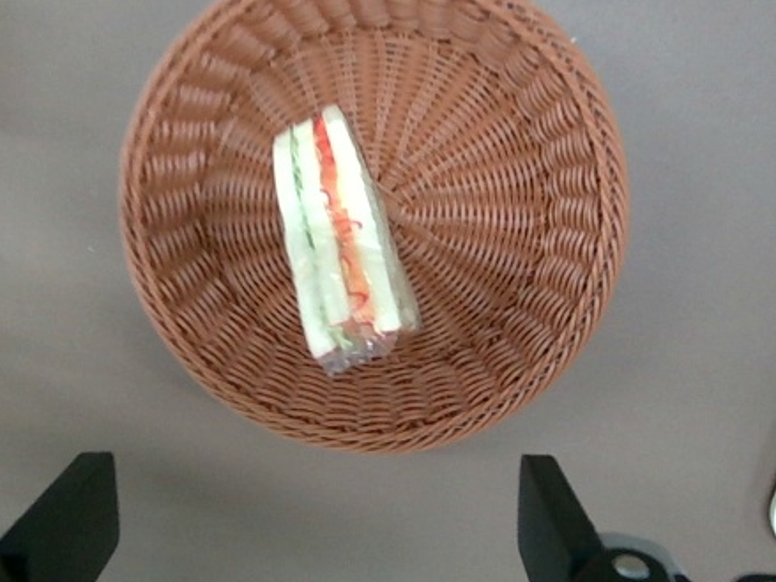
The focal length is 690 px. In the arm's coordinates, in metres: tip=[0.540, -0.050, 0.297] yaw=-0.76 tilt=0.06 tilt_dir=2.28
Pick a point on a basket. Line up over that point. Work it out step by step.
Basket: pixel (511, 183)
Going straight down, the gripper lands at: (370, 291)
Error right in the picture ≈ 0.084 m
Error up in the picture ≈ 0.047 m
Picture right, in the arm's axes = (cos(yaw), sin(yaw)) = (cos(-0.76), sin(-0.76)) = (0.725, -0.689)
Picture up, in the arm's axes = (-sin(yaw), cos(yaw)) = (0.689, 0.725)
Move = error right · picture right + error up · picture up = 0.084 · (0.725, -0.689) + 0.047 · (0.689, 0.725) = (0.093, -0.024) m
Goal = tip + move = (0.540, -0.050) + (0.093, -0.024) = (0.633, -0.074) m
Length of the move = √(0.093² + (-0.024)²) = 0.096 m
Lined up to begin with (within 0.02 m)? 0.096 ≥ 0.02, so no
